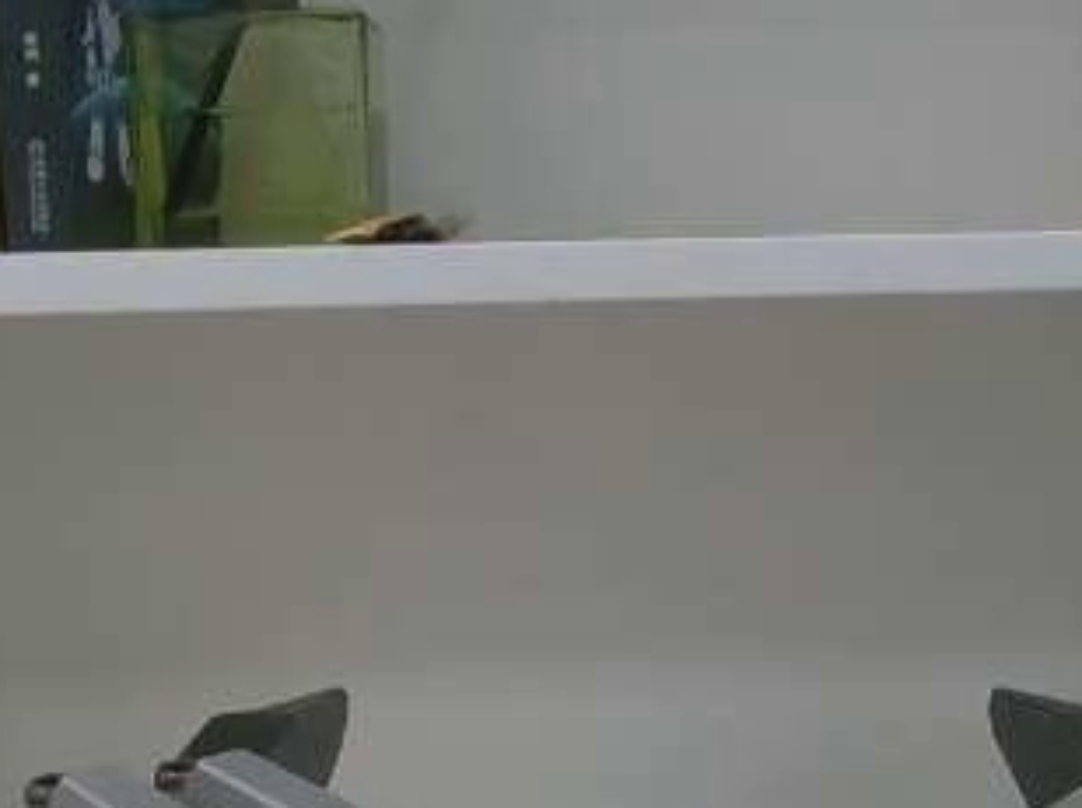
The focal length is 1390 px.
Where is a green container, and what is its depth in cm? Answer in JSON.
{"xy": [257, 92], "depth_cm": 51.6}
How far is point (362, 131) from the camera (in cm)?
51.9
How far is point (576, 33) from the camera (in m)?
0.645
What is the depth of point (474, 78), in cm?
64.4
